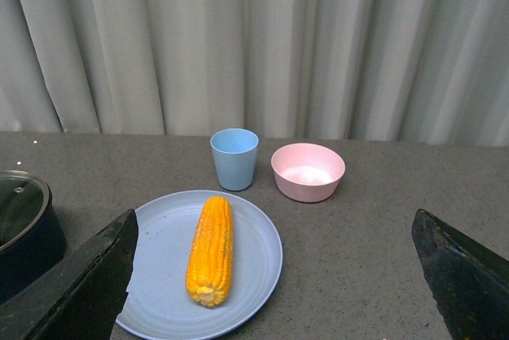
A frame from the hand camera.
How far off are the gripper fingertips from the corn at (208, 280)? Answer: 0.284 m
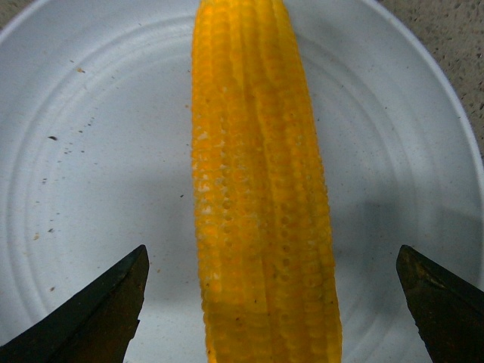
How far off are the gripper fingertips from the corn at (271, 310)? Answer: 0.018 m
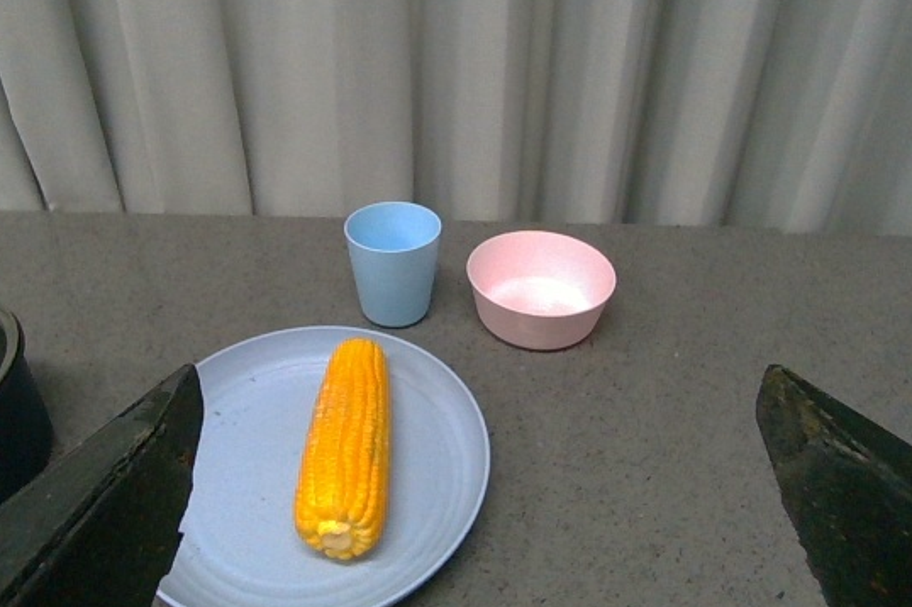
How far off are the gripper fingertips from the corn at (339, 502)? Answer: 0.286 m
